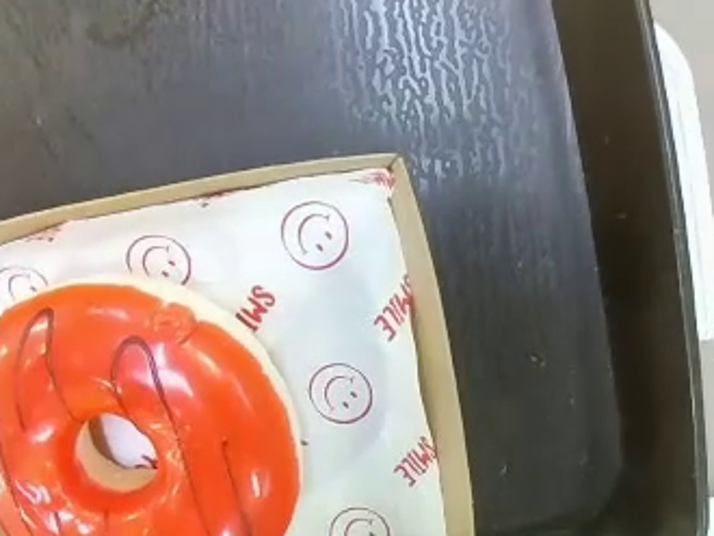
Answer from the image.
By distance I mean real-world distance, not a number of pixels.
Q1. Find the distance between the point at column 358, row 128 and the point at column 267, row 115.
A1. approx. 27mm

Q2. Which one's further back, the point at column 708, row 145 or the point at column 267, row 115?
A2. the point at column 708, row 145

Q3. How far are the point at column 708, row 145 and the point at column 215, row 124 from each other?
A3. approx. 290mm

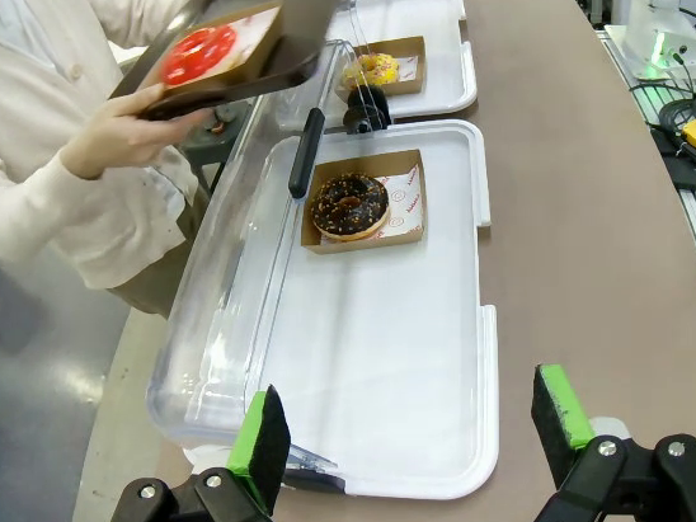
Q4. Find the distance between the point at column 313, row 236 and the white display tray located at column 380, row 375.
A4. approx. 186mm

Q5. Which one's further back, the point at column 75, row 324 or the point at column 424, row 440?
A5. the point at column 75, row 324

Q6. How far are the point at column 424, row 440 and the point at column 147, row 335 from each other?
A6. approx. 1553mm

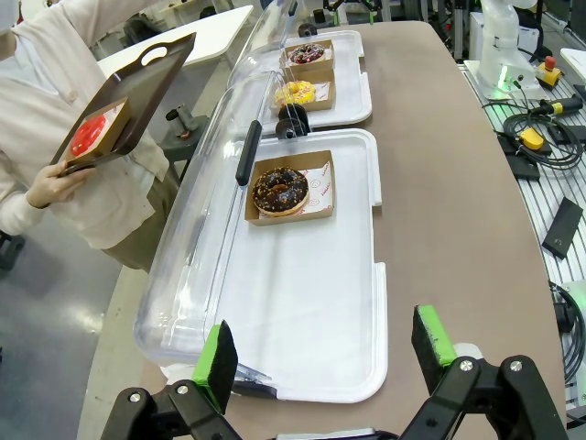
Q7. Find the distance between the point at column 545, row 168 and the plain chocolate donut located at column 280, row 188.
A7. approx. 641mm

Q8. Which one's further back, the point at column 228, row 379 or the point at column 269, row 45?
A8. the point at column 269, row 45

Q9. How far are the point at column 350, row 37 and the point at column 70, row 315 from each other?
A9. approx. 2003mm

